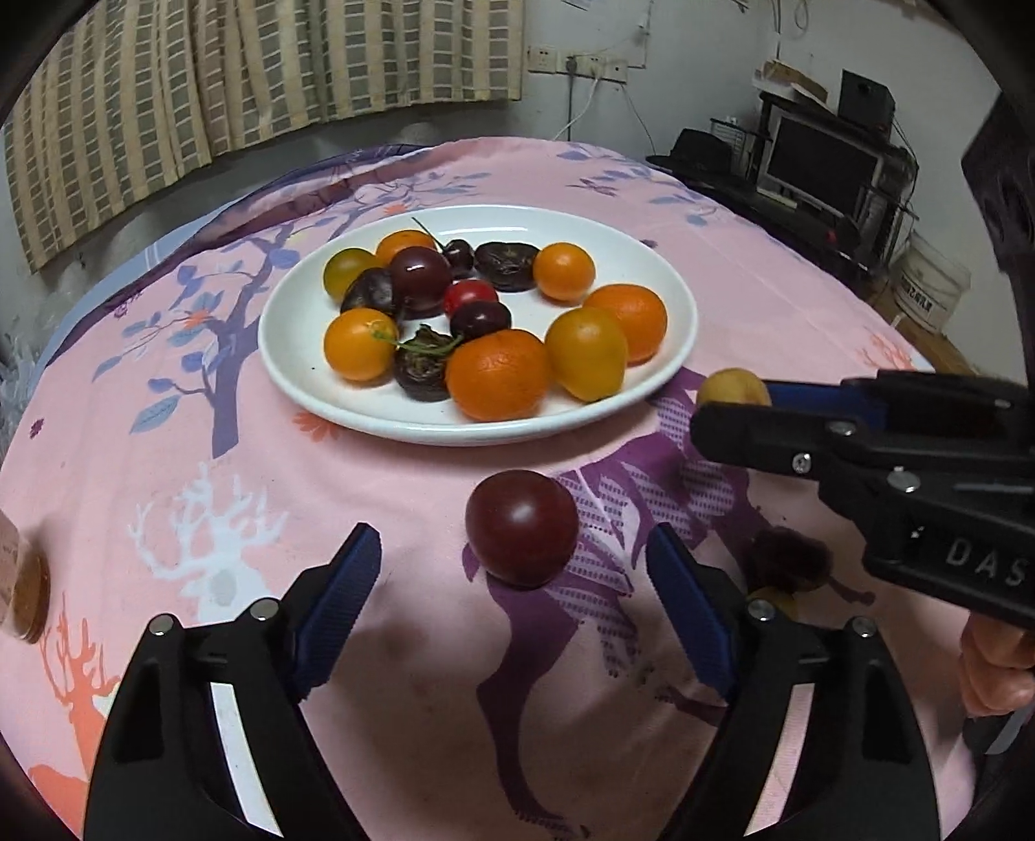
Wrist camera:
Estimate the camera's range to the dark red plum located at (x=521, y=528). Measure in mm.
The camera is 119 millimetres from the dark red plum located at (x=521, y=528).

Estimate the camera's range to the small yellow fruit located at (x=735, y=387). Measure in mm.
The camera is 108 millimetres from the small yellow fruit located at (x=735, y=387).

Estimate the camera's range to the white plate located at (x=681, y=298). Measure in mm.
The camera is 212 millimetres from the white plate located at (x=681, y=298).

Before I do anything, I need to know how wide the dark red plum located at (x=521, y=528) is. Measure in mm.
Somewhere near 38 millimetres.

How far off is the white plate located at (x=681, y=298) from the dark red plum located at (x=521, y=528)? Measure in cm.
About 17.2 centimetres, straight-line.

